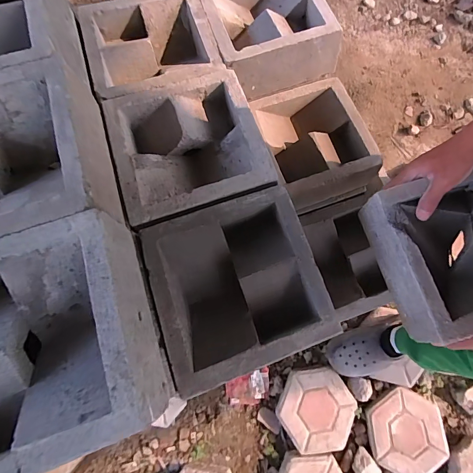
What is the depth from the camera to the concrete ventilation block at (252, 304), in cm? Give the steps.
Edge pixels: (158, 317), (313, 256)
Physical size across the line of sight ≈ 21.7 cm
Apparent size = √((313 - 158)² + (317 - 256)²) = 167 px
Focal length ≈ 340 px
Distance from the camera = focal length × physical size / apparent size = 340 × 21.7 / 167 = 44.2 cm
